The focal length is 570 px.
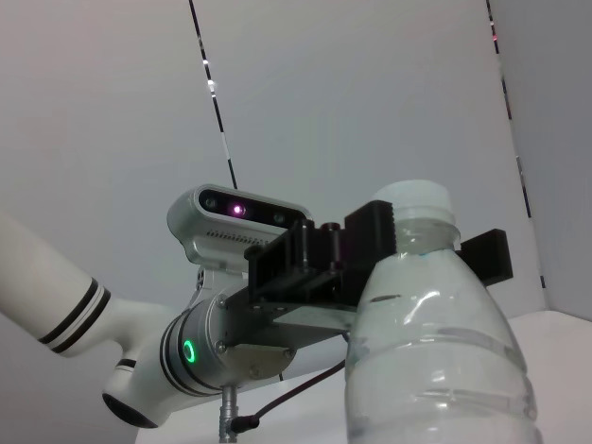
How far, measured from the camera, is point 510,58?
775 millimetres

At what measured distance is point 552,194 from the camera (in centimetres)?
75.6

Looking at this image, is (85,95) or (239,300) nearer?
(239,300)

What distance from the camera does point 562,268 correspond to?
778 mm

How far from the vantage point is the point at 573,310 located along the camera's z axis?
0.777 m

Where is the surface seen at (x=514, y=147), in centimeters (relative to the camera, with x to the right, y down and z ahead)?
(30.9, -10.5, 81.3)

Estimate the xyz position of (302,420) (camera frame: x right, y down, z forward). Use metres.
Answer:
(0.007, 0.225, 0.650)

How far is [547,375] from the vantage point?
625 mm

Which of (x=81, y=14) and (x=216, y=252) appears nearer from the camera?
(x=216, y=252)

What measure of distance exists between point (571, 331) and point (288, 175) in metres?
0.418

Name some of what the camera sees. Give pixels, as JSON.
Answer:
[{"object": "bottle", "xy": [436, 355]}]

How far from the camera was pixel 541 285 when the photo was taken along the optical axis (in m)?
0.831

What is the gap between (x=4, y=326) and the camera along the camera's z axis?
0.746 meters

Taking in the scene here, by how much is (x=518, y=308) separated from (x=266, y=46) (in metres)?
0.513

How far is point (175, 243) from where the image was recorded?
770 millimetres

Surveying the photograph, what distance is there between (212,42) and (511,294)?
1.786 ft

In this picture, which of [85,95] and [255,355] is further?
[85,95]

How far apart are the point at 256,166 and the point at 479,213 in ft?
1.061
